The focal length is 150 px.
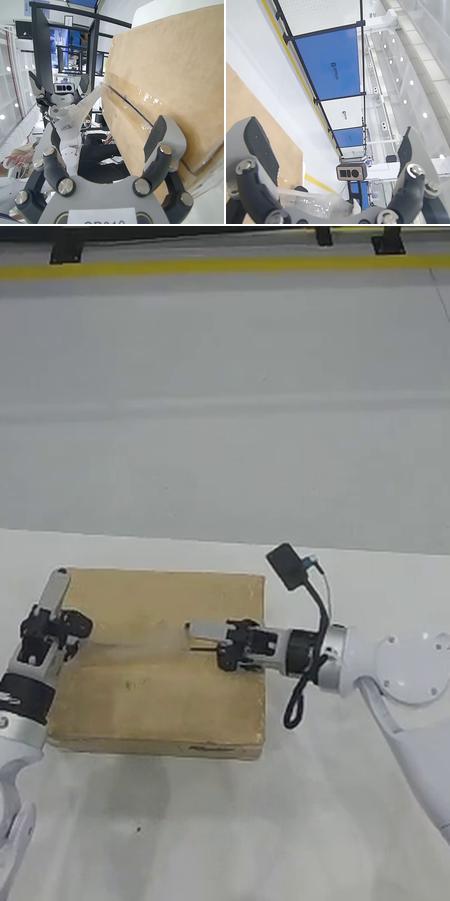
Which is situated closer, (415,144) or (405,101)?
(415,144)

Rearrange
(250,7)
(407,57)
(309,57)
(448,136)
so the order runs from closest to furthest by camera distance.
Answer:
(250,7) → (309,57) → (448,136) → (407,57)

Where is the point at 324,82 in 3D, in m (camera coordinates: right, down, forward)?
(-0.243, -0.552, 2.796)

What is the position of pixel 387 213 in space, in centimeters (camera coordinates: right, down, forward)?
(2.0, 4.2, 5.9)

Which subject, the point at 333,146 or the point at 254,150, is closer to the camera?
the point at 254,150

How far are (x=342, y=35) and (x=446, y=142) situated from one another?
5.503 meters

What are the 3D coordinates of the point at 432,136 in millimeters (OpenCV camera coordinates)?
(3696, 983, 5875)

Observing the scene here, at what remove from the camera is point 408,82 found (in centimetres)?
703.4

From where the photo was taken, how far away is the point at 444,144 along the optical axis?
17.841ft

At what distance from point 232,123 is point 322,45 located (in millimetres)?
2327

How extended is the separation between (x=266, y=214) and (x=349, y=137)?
4.392 meters

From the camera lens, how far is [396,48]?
24.874 feet

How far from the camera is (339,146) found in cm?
480.4

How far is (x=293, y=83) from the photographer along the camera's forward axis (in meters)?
2.255

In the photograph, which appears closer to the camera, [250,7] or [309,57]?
[250,7]

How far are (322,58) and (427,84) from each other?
5.623 meters

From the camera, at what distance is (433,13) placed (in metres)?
5.557

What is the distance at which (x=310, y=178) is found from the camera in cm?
248.2

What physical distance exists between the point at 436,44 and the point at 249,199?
7393 millimetres

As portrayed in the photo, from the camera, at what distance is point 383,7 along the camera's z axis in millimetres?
7544

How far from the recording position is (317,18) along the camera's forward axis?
1981 millimetres

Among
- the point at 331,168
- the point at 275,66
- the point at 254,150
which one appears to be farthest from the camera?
the point at 331,168

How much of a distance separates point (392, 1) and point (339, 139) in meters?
7.104
